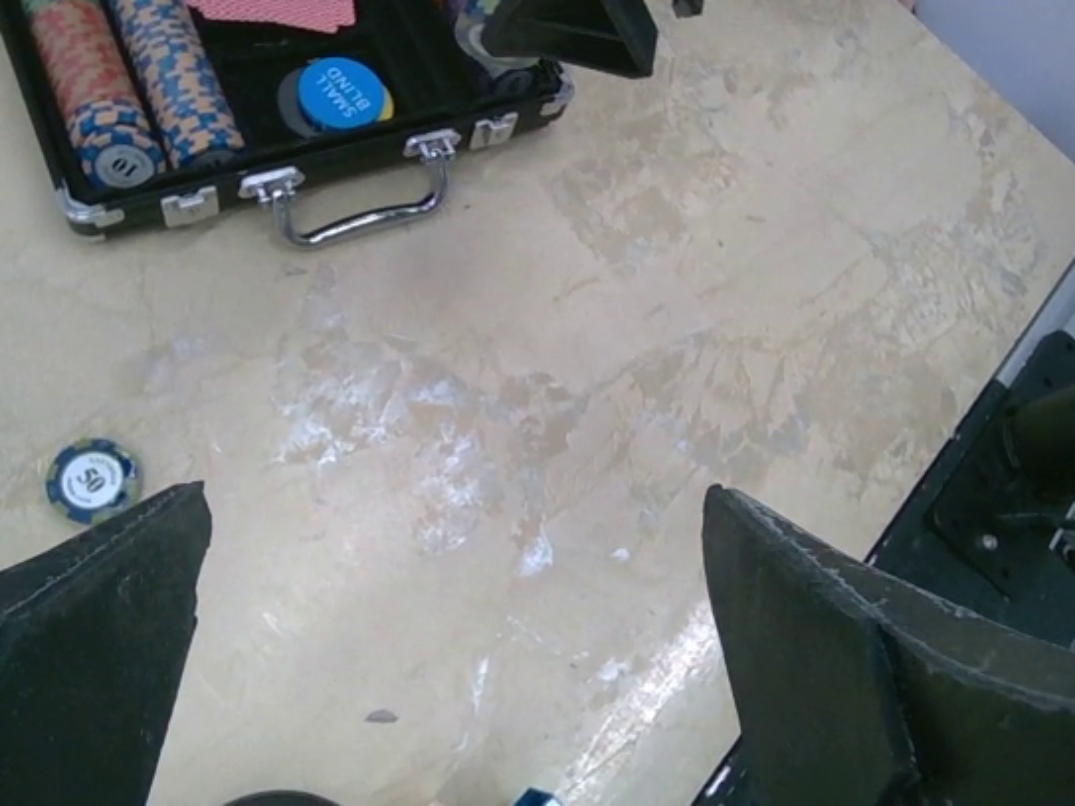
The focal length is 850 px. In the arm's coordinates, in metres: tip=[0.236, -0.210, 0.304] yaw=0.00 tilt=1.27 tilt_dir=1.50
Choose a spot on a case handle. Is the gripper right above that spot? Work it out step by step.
Case handle: pixel (268, 187)
Where the gripper would land: (337, 655)
Offset right in the picture ≈ -0.057 m
Offset up in the picture ≈ 0.230 m
Picture right, in the arm's axes = (cos(yaw), sin(yaw)) = (cos(0.00), sin(0.00)) = (1.000, 0.000)
Picture up, in the arm's axes = (-sin(yaw), cos(yaw)) = (0.000, 1.000)
Move = offset right × picture right + offset up × picture up = -0.057 × (1.000, 0.000) + 0.230 × (0.000, 1.000) = (-0.057, 0.230) m
New position = tip + move = (0.236, -0.210) + (-0.057, 0.230) = (0.179, 0.020) m
Distance to move = √((-0.057)² + 0.230²) = 0.237 m
Lined up (within 0.02 m)? 0.237 ≥ 0.02, so no
